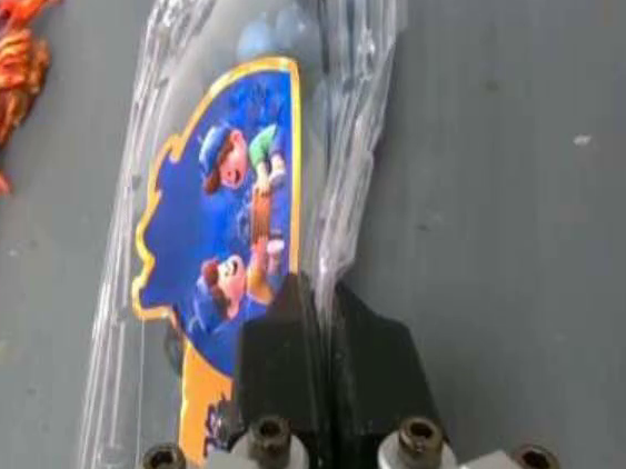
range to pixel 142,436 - 178 millimeters.
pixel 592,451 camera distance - 119 millimeters.
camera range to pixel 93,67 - 287 millimeters.
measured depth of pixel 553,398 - 127 millimeters.
